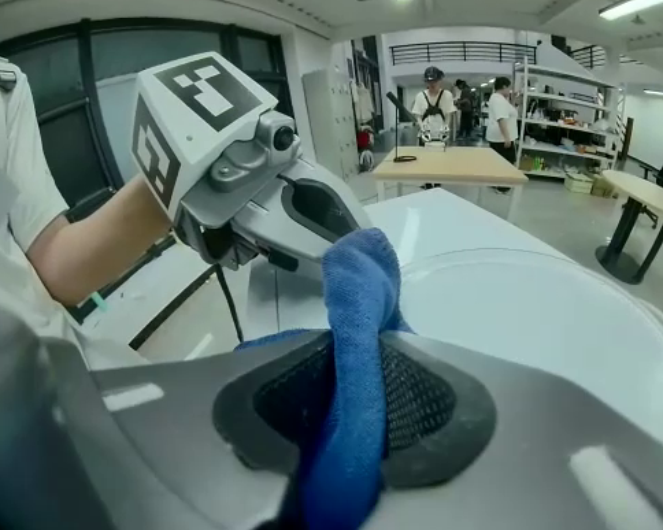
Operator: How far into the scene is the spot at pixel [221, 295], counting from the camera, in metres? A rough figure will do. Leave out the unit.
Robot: 1.8
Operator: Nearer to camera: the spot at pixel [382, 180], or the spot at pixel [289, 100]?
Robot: spot at pixel [382, 180]
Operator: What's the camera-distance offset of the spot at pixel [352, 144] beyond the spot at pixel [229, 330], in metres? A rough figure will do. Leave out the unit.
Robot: 1.7
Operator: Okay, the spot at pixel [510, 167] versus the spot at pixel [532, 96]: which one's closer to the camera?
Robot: spot at pixel [510, 167]
